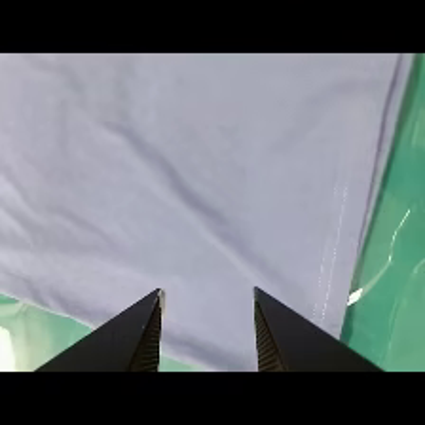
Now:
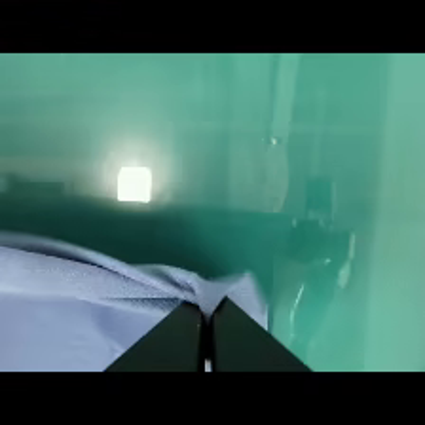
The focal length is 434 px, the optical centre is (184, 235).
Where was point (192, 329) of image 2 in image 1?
on the gripper
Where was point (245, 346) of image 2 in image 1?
on the gripper
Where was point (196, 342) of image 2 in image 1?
on the gripper
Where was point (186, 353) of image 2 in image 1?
on the gripper
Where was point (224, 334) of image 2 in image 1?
on the gripper
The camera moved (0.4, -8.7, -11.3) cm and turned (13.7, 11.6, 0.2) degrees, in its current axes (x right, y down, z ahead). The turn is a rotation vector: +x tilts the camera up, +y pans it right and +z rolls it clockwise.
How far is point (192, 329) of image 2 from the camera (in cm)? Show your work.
Same point in image 1: it moves with the camera, so can't triangulate
Estimated depth ≈ 12.8 cm
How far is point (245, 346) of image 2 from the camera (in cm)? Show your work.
Same point in image 1: it moves with the camera, so can't triangulate
Estimated depth ≈ 11.8 cm
